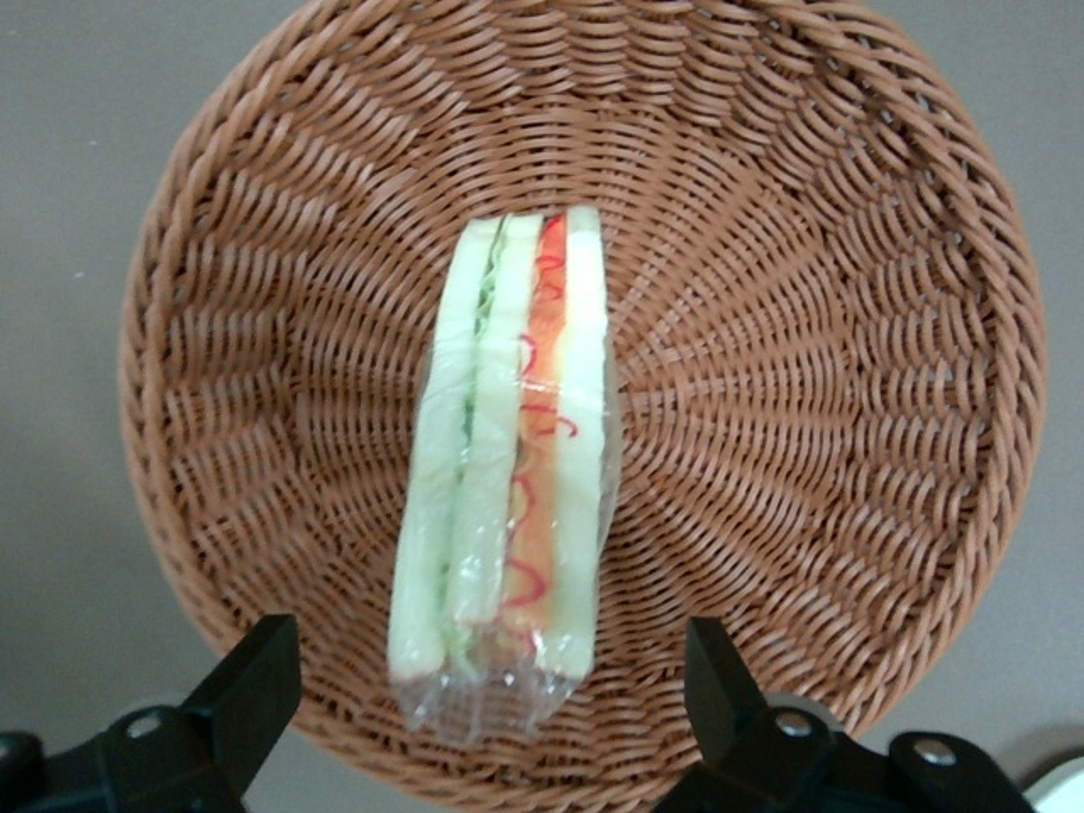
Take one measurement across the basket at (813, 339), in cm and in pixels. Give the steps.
Actual size: about 29.5 cm
Edge pixels: (122, 406), (1042, 406)
Size in pixels = 1042 - 122 = 920 px
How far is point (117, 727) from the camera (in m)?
0.102
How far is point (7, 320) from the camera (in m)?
0.261
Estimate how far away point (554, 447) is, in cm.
16.6
